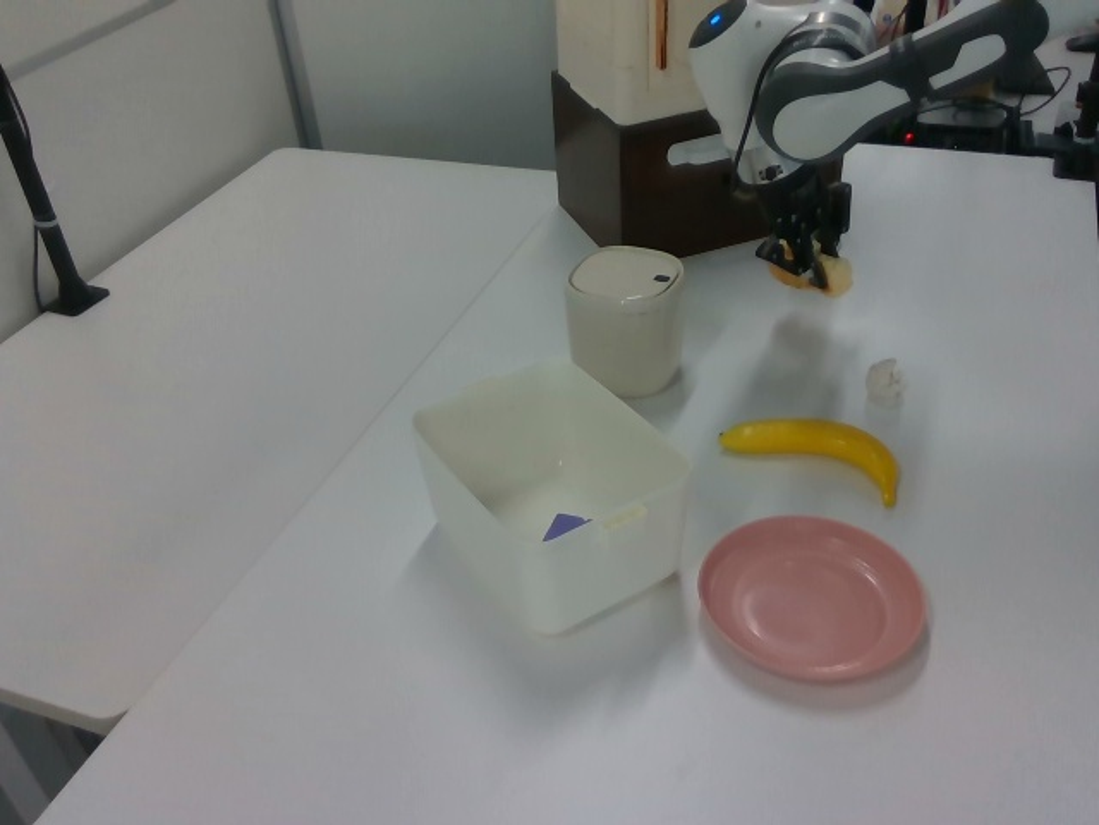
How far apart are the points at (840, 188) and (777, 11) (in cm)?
25.1
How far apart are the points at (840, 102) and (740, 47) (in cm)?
13.8
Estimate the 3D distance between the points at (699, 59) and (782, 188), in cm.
17.7
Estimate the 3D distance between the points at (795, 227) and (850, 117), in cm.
24.6
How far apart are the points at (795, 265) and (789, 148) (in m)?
0.246
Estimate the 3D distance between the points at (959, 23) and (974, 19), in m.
0.013
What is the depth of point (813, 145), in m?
0.990
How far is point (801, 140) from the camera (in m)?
0.988
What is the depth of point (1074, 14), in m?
0.897
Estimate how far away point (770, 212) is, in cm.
118.8
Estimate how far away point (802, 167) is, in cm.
115.1
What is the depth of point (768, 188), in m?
1.158
